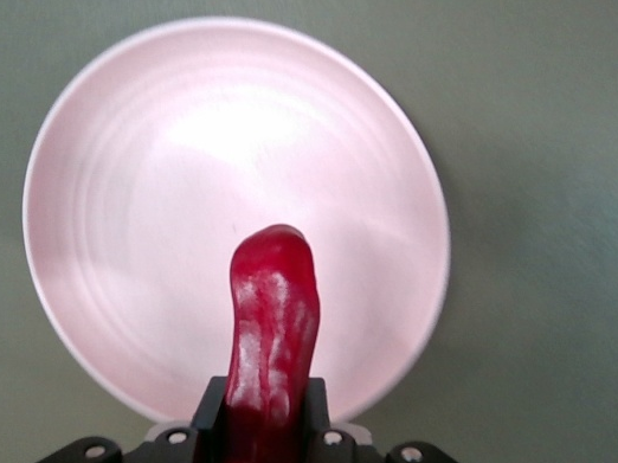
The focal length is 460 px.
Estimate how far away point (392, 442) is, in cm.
25.2
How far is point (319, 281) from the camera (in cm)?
22.6
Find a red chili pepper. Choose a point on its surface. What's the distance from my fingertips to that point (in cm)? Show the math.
Where the fingertips would meet: pixel (266, 422), depth ≈ 16.4 cm
Red chili pepper: pixel (276, 306), depth ≈ 13.8 cm
Ahead = object depth − fingertip depth = 13.8 − 16.4 = -2.6 cm
Right of the fingertips ≈ 0.5 cm
Down from the fingertips ≈ -4.5 cm
Total distance = √(ahead² + right² + down²) = √((-2.6)² + 0.5² + (-4.5)²) = 5.2 cm
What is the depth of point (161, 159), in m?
0.218
